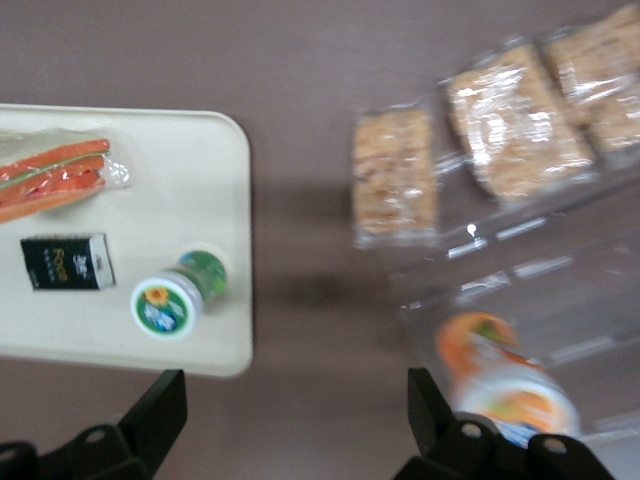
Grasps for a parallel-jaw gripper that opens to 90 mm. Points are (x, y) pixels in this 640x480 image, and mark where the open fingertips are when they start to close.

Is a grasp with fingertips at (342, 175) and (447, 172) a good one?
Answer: Yes

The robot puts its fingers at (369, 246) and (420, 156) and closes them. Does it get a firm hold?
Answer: No

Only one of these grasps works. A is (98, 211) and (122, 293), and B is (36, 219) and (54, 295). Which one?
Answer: B

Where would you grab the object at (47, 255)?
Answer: [[34, 226], [116, 257]]

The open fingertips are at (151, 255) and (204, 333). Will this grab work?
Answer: Yes

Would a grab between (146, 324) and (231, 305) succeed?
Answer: Yes

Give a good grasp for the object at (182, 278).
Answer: [[149, 262], [209, 325]]

